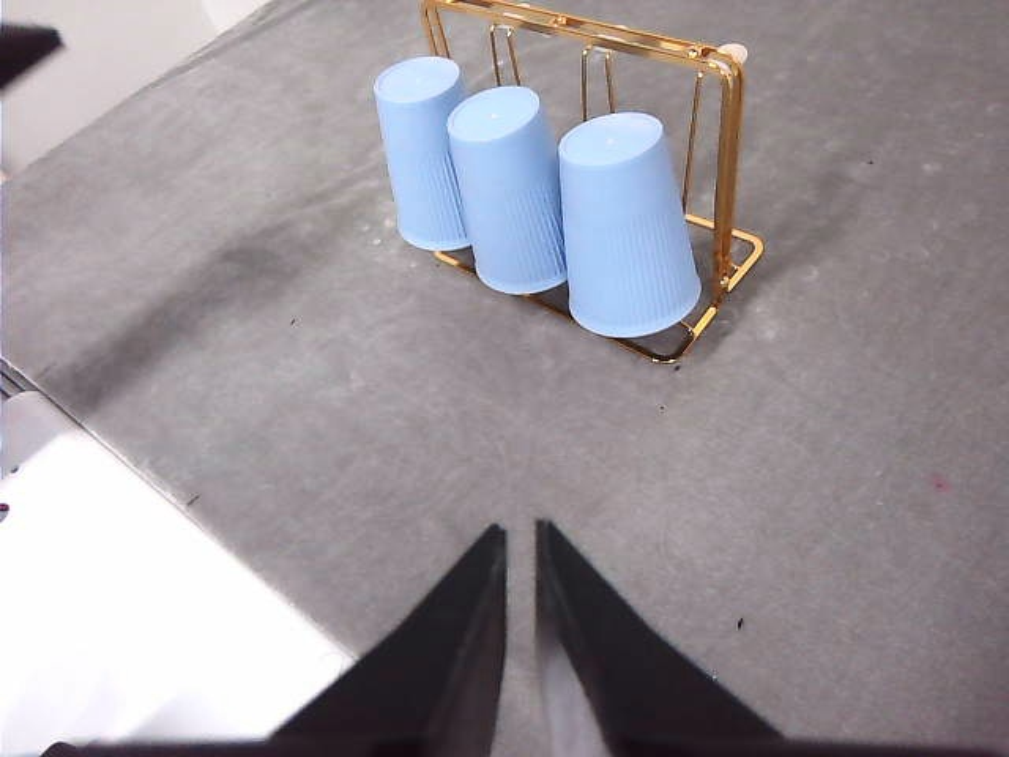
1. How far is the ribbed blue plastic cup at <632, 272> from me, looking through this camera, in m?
The ribbed blue plastic cup at <632, 272> sits about 0.395 meters away.
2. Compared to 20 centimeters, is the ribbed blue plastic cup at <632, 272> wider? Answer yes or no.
no
